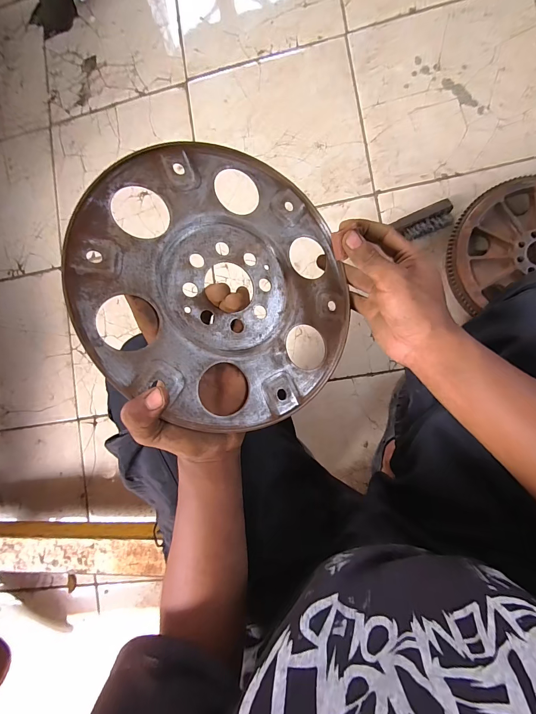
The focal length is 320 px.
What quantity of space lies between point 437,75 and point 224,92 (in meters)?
0.50

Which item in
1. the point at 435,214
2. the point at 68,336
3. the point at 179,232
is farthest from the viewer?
the point at 68,336

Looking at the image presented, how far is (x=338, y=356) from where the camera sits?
35.0 centimetres

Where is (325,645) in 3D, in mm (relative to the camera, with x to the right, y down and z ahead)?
(45, 227, 253)

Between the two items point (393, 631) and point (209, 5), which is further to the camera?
point (209, 5)

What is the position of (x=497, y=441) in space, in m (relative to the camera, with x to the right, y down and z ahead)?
(0.197, 0.072, 0.276)

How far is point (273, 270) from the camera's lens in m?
0.34

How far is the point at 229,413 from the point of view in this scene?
0.983 feet

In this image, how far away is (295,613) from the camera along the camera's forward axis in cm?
27.0

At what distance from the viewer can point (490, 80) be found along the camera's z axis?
711 mm

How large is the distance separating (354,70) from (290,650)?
1048mm

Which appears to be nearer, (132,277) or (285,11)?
(132,277)

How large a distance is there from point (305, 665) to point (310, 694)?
1.5cm

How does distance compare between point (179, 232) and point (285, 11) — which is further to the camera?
point (285, 11)

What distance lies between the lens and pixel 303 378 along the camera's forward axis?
0.33m

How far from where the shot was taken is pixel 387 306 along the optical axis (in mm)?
286

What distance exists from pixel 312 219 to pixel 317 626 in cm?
38.5

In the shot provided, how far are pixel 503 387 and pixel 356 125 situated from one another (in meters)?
0.75

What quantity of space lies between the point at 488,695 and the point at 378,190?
808 mm

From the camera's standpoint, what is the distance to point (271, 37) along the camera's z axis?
0.79 metres

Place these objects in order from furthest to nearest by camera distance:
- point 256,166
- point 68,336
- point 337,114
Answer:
point 68,336 → point 337,114 → point 256,166

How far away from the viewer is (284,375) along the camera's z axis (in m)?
0.32

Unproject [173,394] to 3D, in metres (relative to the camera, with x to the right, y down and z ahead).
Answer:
(-0.080, 0.032, 0.274)
